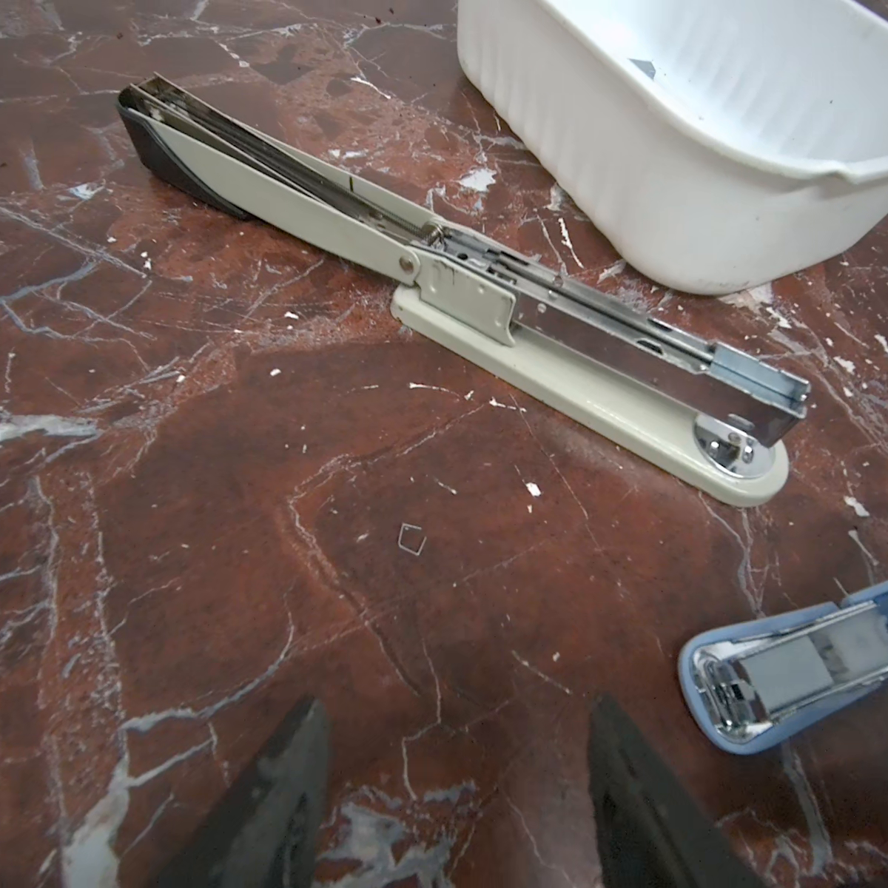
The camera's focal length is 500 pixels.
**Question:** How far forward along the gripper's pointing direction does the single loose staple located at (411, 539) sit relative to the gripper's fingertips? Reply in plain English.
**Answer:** Moving straight along its axis, the tool tip reaches the level of the single loose staple located at (411, 539) after 6.3 cm.

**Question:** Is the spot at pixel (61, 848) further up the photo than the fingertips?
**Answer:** No.

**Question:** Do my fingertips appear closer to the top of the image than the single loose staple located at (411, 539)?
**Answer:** No.

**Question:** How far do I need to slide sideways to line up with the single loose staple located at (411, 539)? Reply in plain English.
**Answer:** Compared with the fingertips, the single loose staple located at (411, 539) sits off to the side by 1.1 cm to the left.

